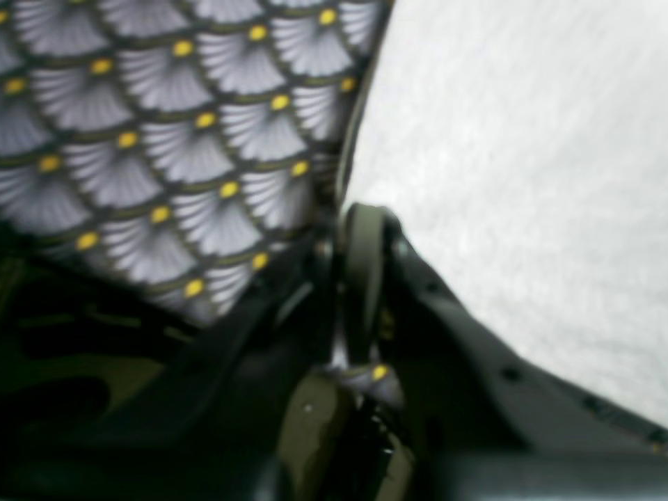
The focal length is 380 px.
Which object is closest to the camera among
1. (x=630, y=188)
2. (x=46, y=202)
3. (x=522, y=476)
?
(x=522, y=476)

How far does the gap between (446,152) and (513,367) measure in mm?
106

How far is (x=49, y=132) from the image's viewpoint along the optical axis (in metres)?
0.138

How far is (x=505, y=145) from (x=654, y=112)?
0.265 feet

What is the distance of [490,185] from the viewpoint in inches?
5.97

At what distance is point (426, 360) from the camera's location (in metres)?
0.082

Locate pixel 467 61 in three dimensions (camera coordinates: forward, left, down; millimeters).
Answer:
(157, -56, -79)

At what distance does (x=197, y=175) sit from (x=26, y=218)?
0.059 metres

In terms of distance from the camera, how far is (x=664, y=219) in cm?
16.1

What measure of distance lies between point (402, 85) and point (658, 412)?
18.2cm

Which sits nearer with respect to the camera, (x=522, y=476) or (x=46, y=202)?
(x=522, y=476)

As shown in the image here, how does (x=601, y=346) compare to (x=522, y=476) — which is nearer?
(x=522, y=476)

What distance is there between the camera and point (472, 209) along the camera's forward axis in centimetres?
15.0

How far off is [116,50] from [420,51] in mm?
117

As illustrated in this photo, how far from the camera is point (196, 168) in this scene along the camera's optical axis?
0.146m

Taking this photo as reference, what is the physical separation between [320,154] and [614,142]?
12.9cm

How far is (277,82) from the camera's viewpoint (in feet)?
0.491

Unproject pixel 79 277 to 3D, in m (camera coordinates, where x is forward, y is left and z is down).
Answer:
(0.142, 0.093, 0.010)

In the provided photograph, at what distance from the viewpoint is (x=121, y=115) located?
0.141 meters

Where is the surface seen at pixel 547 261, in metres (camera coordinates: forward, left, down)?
(0.153, -0.089, 0.005)

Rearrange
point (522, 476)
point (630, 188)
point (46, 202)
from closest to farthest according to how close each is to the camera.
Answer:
point (522, 476), point (46, 202), point (630, 188)

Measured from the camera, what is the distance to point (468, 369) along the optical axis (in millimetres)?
64

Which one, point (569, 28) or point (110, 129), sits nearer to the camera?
point (110, 129)
